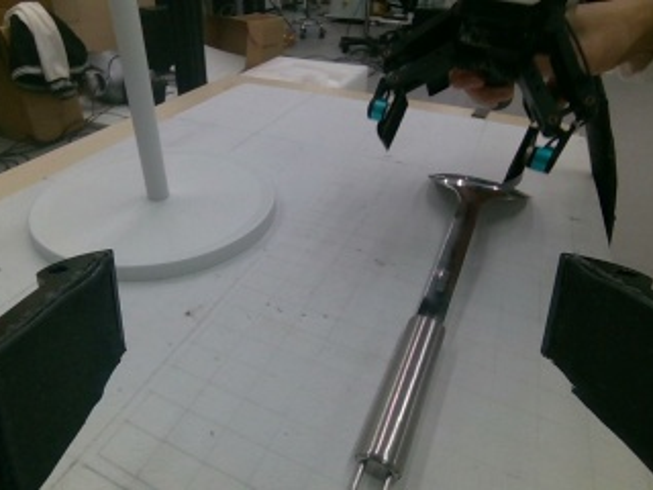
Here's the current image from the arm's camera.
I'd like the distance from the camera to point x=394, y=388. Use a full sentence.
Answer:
The camera depth at point x=394, y=388 is 9.6 inches.
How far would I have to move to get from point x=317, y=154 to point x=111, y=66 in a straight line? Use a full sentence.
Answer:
A straight line from point x=317, y=154 to point x=111, y=66 would be 91.3 inches long.
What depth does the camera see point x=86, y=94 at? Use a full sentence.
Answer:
The photo places point x=86, y=94 at a depth of 90.4 inches.
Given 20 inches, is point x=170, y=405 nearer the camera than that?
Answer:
yes
